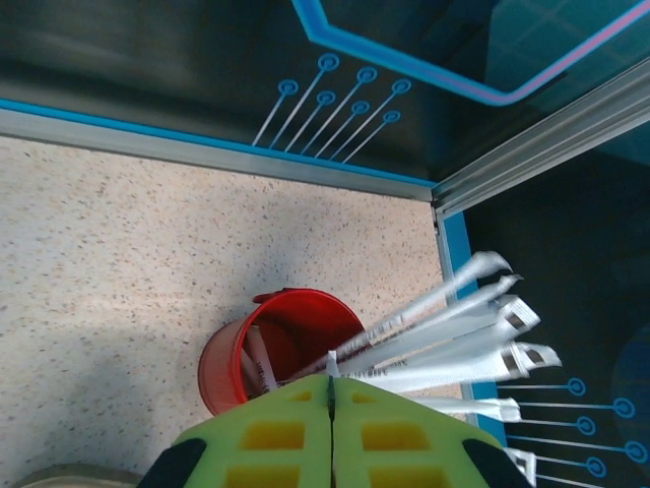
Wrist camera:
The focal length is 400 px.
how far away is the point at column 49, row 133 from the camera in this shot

About 32.5 cm.

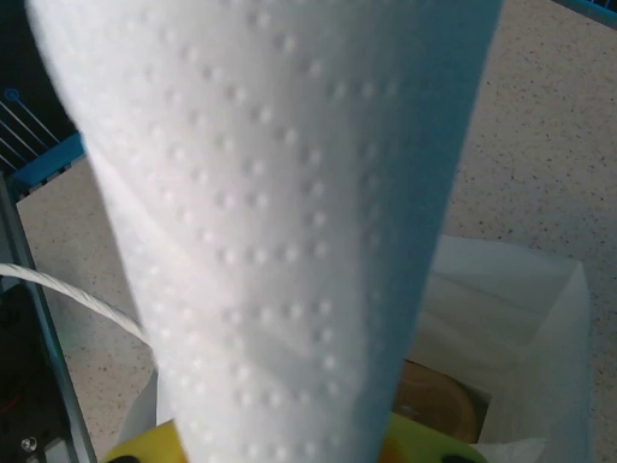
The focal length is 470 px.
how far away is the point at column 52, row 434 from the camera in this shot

About 42.9 cm.

